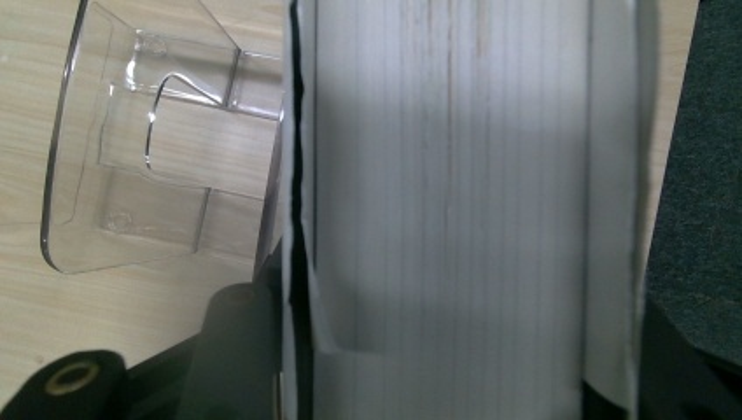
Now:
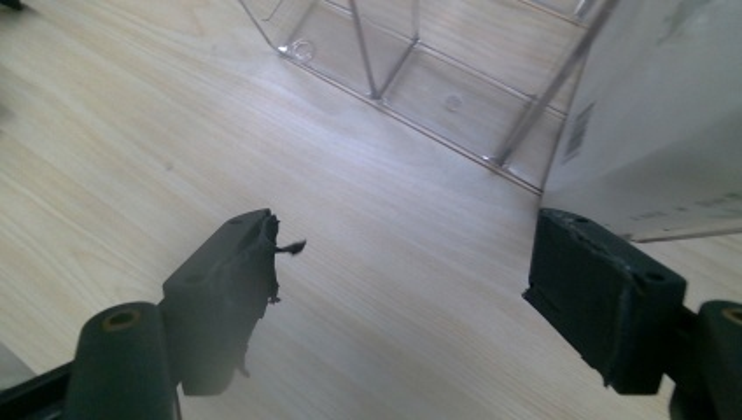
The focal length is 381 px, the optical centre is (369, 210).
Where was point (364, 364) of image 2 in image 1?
out of view
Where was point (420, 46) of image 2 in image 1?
[218, 189]
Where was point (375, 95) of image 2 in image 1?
[195, 244]
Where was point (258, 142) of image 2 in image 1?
[112, 314]
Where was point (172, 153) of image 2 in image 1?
[37, 347]
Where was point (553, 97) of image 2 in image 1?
hidden
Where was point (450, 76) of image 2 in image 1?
[251, 209]
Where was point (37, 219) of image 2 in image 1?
out of view
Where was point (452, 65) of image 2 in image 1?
[249, 199]
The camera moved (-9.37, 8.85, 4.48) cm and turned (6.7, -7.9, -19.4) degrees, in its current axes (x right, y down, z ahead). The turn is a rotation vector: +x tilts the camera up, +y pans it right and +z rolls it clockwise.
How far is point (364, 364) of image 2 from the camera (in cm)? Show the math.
Same point in image 1: out of view, so can't triangulate
Depth ≈ 20.6 cm
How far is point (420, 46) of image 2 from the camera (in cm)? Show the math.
Same point in image 1: (218, 189)
Lens distortion: small
Without the rotation = (218, 189) rotated by (-6.7, 7.9, 19.4) degrees = (283, 195)
Disparity in y = 195 − 46 = 149 px
Pixels from centre = 195 − 210 = -15 px
Depth = (focal length × move down − pixels from centre × move ahead) ÷ disparity = (381 × 8.85 − (-15) × 4.48) ÷ 149 = (3371.85 − (-67.2)) ÷ 149 = 3439.05 ÷ 149 = 23.1 cm
